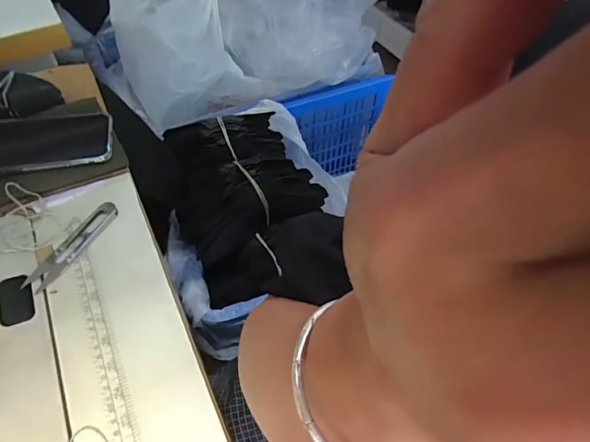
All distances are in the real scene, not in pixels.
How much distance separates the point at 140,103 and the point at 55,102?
39.8 centimetres

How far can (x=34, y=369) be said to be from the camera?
359 mm

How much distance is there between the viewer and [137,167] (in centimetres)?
61.3

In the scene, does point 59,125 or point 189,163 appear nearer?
point 59,125

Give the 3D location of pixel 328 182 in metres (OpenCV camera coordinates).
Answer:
(0.067, -0.078, 0.815)

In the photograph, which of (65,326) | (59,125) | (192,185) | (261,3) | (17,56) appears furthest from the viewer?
(261,3)

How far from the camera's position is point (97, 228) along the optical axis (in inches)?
17.31

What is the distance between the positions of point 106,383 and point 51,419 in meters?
0.046

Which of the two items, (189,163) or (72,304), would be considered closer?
(72,304)

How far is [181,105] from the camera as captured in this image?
81.5 centimetres

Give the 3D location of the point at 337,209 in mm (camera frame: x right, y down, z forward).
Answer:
(85, -22, 813)

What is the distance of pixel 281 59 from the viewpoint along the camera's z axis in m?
0.809

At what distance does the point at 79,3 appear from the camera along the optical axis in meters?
1.150

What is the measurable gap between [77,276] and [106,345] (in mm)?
85

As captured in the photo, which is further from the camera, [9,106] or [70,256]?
[9,106]

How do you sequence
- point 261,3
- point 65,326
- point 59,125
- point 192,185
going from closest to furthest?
point 65,326
point 59,125
point 192,185
point 261,3

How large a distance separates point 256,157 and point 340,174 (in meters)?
0.474

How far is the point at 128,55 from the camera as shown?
857 millimetres

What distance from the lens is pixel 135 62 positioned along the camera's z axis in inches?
33.49

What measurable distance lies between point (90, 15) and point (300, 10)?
2.516 feet

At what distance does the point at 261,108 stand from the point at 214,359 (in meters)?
0.483

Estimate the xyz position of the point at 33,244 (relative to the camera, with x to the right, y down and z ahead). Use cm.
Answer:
(-27.6, 2.5, 43.6)

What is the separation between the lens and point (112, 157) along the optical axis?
1.617 feet
